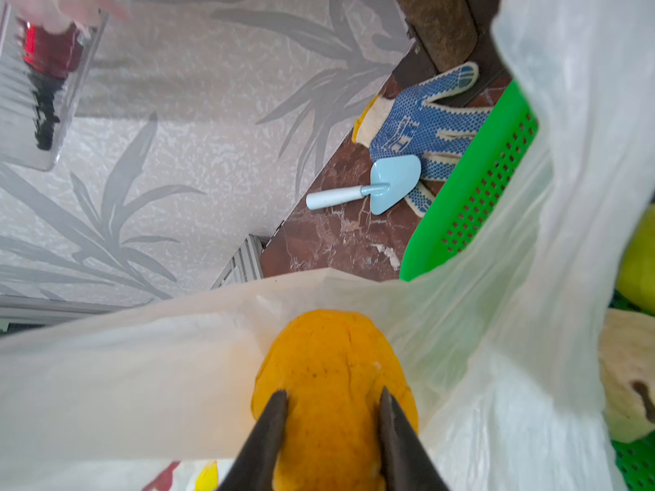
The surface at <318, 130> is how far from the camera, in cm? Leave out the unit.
52.2
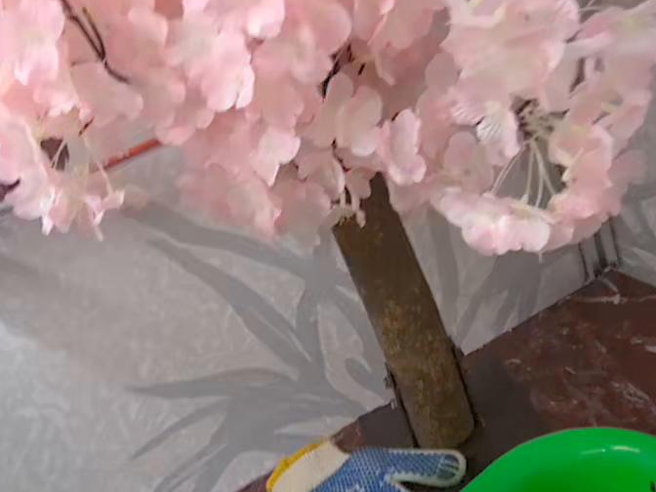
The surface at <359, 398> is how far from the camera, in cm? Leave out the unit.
72.5
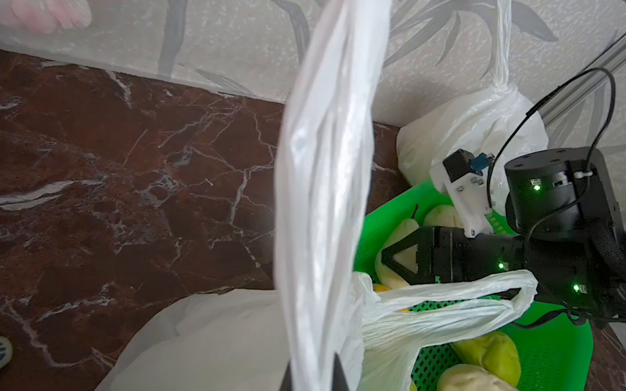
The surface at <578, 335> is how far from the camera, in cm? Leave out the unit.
45.2
